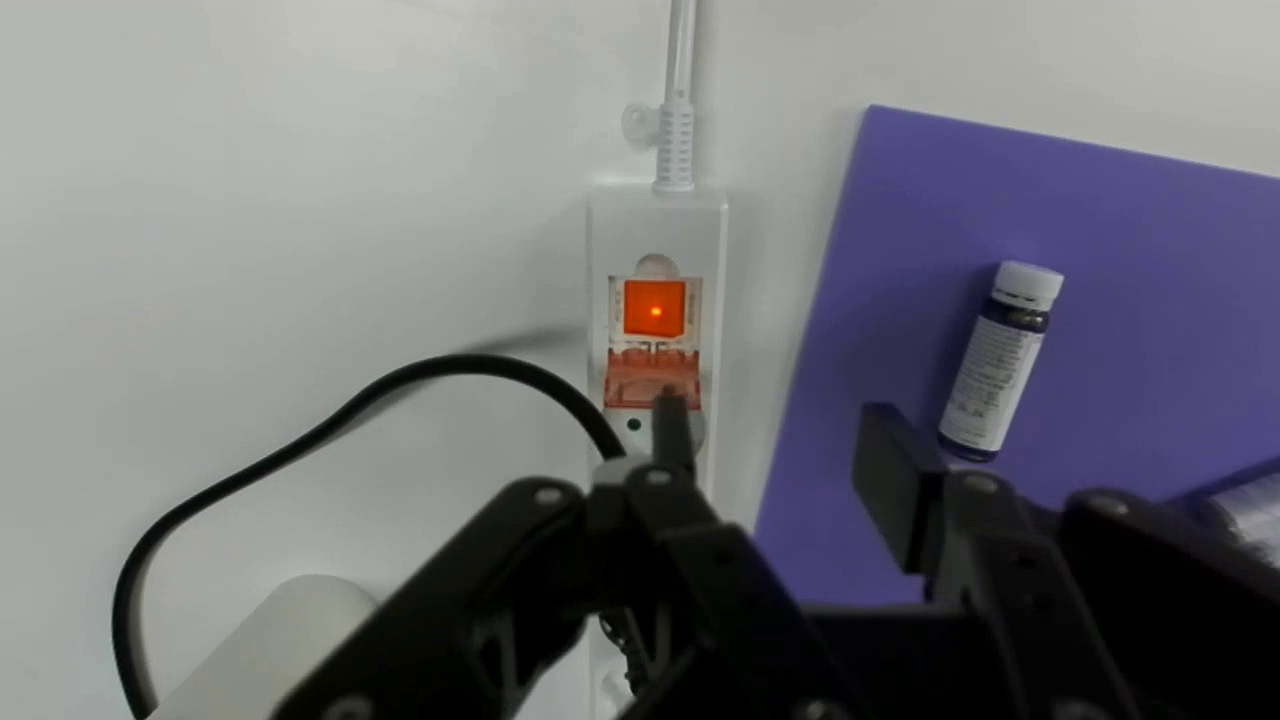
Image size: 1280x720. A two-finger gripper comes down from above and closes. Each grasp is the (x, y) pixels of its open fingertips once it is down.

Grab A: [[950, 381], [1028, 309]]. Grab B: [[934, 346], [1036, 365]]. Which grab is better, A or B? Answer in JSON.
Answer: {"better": "B", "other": "too_narrow"}

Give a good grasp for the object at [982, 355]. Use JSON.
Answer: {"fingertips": [[928, 340], [1045, 362]]}

